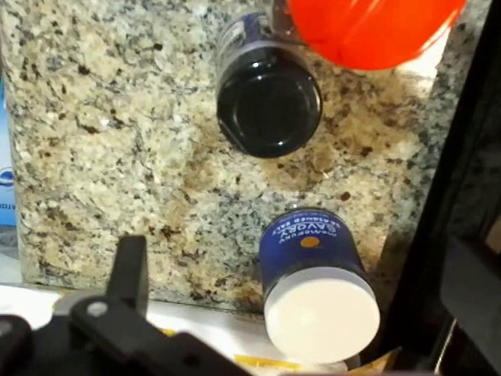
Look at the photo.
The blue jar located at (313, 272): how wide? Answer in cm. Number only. 5.9
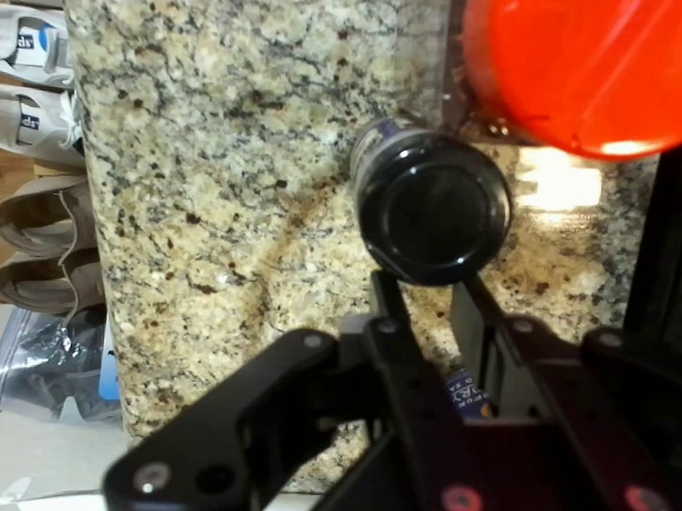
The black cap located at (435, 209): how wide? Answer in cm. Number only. 4.3
